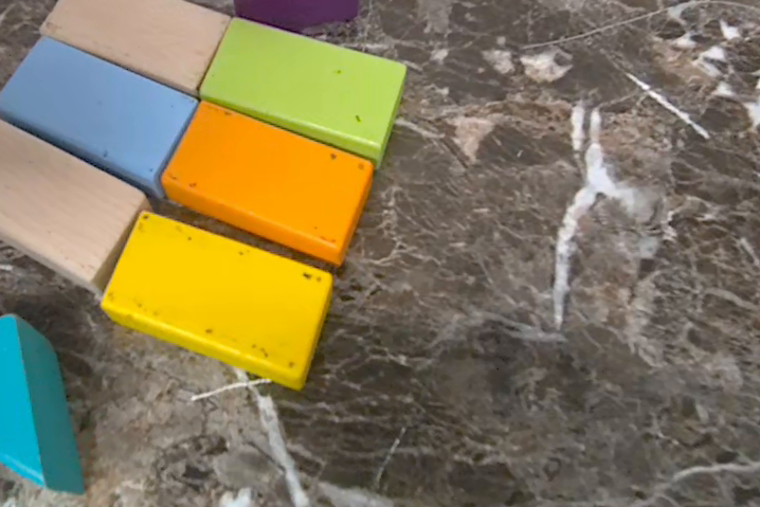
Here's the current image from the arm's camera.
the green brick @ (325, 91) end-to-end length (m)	0.06
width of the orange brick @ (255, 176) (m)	0.03
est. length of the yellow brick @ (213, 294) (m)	0.06
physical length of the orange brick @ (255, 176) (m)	0.06
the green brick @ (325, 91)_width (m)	0.03
